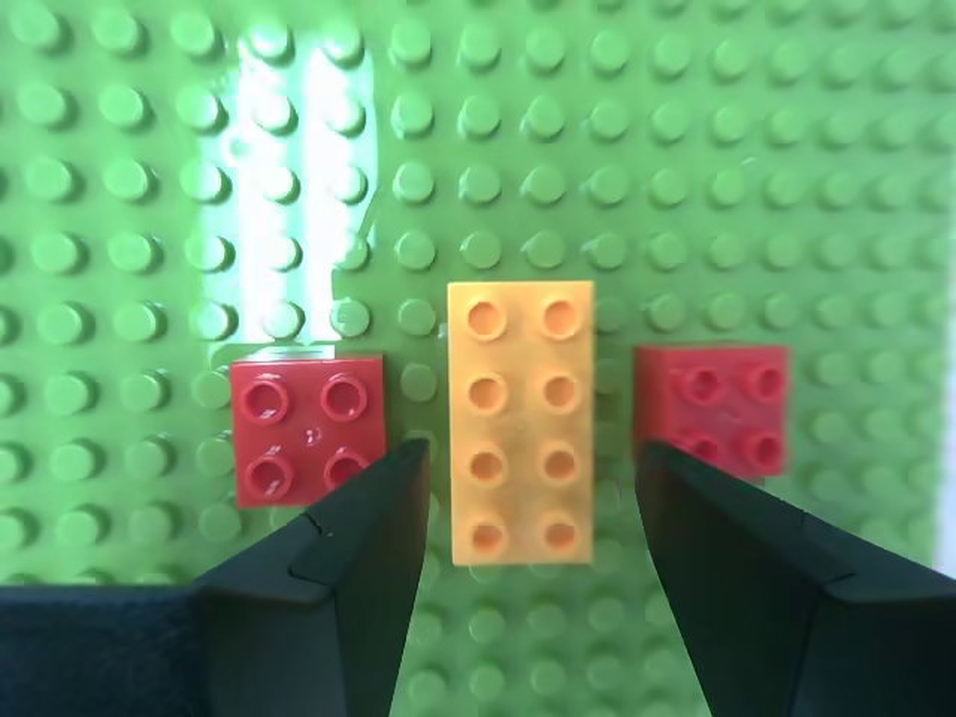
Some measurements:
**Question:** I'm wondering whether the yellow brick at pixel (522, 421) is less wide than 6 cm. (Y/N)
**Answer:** Y

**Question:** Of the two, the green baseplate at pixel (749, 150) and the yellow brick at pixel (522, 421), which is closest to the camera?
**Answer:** the yellow brick

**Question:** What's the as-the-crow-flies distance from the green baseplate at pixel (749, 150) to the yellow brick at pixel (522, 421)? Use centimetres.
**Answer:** 9.2 cm

